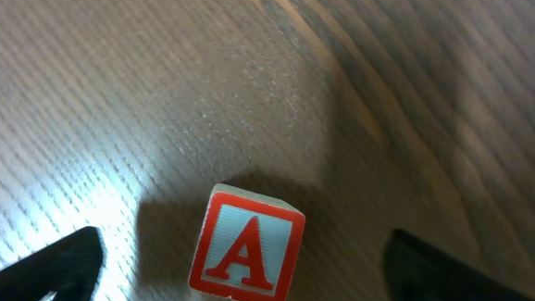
jaw alignment to the cube	2 millimeters right, then 1 millimeter down
